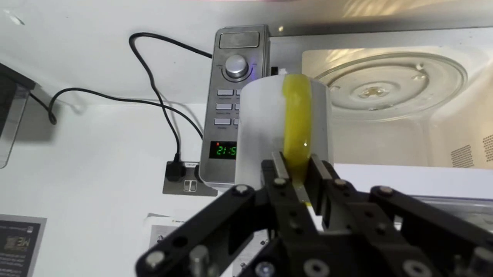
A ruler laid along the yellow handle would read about 7.0cm.
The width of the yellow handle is 1.6cm.
